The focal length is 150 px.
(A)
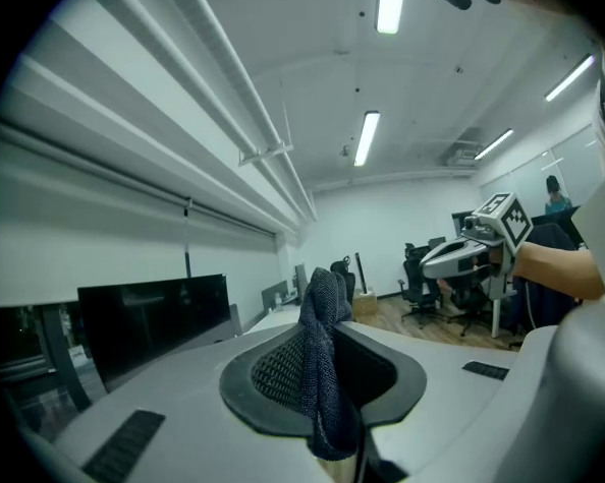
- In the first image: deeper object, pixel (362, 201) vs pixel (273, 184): Pixel (362, 201)
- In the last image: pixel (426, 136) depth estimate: 8 feet
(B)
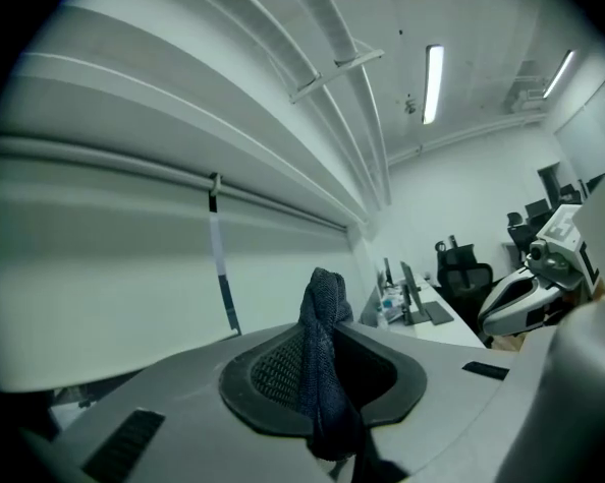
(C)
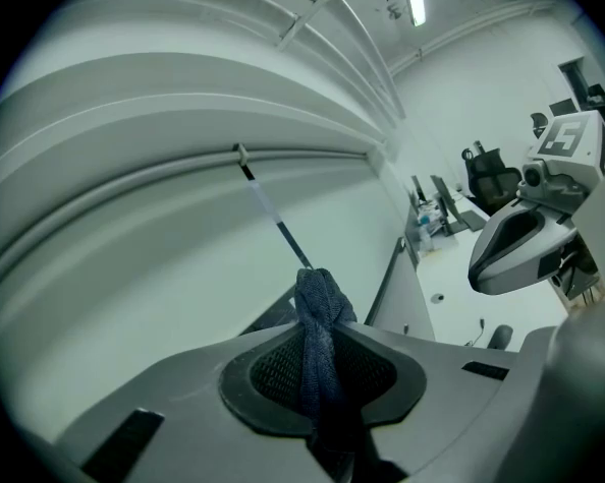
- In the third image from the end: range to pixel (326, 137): 8 feet
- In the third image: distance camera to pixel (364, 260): 3 feet
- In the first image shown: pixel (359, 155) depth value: 8 feet
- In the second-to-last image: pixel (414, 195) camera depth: 8 feet
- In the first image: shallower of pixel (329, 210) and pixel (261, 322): Pixel (261, 322)
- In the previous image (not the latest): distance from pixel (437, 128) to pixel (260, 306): 12 feet
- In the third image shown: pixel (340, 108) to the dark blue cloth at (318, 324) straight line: 5 feet
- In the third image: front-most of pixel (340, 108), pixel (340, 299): Pixel (340, 299)
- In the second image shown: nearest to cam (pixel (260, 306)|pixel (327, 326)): Pixel (327, 326)
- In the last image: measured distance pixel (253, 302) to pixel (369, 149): 7 feet
